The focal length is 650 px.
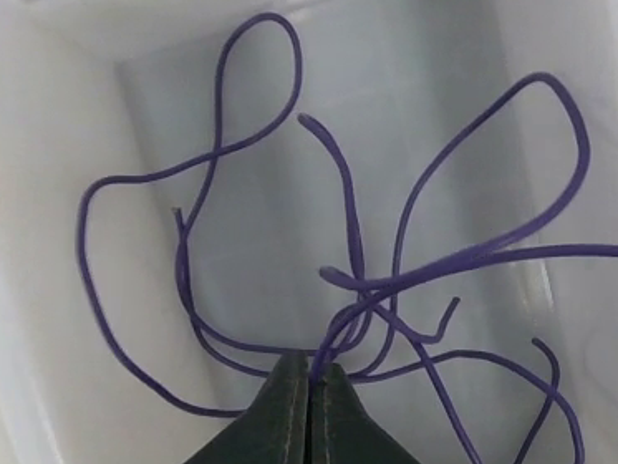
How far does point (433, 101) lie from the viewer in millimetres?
165

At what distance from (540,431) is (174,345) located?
103 millimetres

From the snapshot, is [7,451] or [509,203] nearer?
[7,451]

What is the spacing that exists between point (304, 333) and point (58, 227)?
0.076 m

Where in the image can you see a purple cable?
(451, 265)

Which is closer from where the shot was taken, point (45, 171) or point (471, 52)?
point (45, 171)

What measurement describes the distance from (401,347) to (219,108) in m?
0.080

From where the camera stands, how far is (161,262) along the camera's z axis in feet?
0.565

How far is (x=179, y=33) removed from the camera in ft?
0.544

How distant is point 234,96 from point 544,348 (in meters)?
0.106

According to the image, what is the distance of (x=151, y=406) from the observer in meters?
0.145

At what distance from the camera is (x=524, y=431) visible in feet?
0.578

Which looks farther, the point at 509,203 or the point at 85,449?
the point at 509,203

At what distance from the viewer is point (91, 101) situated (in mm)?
153

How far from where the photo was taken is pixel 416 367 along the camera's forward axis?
7.00 inches

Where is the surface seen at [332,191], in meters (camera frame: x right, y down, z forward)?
(0.006, -0.010, 0.171)

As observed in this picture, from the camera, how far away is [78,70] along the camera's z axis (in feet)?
0.493

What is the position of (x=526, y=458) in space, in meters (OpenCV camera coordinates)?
(0.062, 0.064, 0.177)
